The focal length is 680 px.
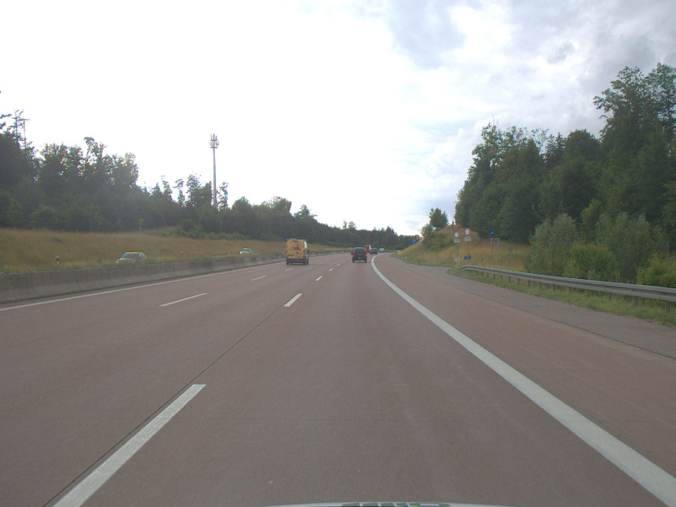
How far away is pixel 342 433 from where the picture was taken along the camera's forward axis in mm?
5872

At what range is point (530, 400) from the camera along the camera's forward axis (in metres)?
7.17

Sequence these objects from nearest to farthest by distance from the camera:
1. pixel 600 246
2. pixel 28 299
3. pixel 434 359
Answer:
pixel 434 359, pixel 28 299, pixel 600 246

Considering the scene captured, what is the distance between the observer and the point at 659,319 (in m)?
15.7

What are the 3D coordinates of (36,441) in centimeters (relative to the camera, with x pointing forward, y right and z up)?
(565, -246, -146)

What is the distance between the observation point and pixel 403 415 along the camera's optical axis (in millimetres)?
6488

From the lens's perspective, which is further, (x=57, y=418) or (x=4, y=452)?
(x=57, y=418)

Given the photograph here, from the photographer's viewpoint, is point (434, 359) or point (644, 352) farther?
point (644, 352)

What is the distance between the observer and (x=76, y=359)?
9.84m

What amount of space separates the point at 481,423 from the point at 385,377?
2.43m

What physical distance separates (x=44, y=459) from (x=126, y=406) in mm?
1705

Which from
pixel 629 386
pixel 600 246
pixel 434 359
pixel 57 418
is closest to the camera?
pixel 57 418

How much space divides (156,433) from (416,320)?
10457 millimetres

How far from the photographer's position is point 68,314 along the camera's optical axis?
16748mm

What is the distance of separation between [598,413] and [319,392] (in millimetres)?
2902

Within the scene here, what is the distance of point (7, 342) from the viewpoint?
38.2ft

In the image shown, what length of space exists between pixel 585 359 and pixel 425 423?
479cm

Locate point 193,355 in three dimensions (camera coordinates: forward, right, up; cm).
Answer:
(1023, -215, -145)

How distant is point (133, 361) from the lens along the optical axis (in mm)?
9653

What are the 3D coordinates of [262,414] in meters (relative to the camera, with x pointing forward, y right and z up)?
(6.54, -0.72, -1.46)

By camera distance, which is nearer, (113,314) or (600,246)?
(113,314)

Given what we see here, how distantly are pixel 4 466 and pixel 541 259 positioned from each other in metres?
38.5

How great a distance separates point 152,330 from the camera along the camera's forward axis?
13584mm
